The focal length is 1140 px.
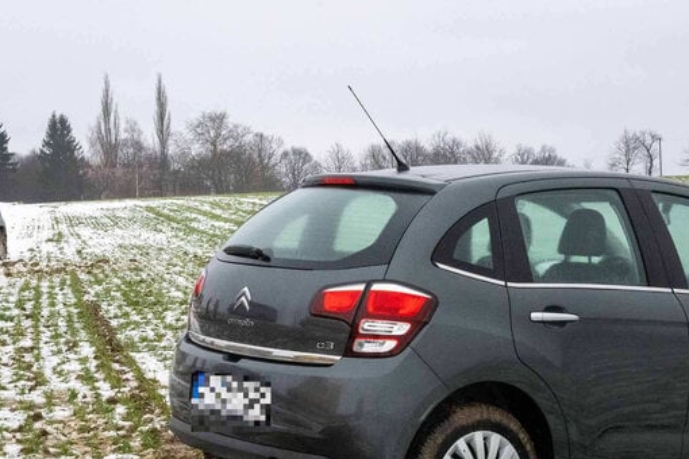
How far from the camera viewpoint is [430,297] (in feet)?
15.4

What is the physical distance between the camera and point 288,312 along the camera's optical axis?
15.8 ft

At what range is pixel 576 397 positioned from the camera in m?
4.98

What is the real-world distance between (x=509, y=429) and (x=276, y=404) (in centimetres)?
101

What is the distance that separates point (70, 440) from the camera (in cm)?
728

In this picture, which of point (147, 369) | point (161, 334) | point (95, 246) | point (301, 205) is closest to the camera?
point (301, 205)

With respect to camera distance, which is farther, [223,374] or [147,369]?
[147,369]

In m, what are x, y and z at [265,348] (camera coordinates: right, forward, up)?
(-0.34, 4.88, -0.51)

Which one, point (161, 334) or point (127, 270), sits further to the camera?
point (127, 270)

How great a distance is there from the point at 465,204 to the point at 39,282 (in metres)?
14.6

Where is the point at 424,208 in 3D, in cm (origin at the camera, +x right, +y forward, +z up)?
(35, 495, 9)

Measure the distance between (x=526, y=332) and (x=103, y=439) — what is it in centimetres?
348

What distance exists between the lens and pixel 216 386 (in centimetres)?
504

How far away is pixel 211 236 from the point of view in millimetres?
36285

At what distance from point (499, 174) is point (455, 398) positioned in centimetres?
111

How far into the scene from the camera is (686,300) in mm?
5338

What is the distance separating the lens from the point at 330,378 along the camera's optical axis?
4.62 metres

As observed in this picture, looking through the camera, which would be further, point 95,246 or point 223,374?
point 95,246

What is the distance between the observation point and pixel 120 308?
15053mm

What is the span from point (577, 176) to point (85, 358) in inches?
258

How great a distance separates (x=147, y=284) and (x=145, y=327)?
561 centimetres

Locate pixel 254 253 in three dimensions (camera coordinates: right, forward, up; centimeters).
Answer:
(-41, 525, -11)

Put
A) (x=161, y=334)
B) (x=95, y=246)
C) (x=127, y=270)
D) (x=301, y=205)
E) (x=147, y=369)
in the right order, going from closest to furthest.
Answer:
(x=301, y=205) < (x=147, y=369) < (x=161, y=334) < (x=127, y=270) < (x=95, y=246)
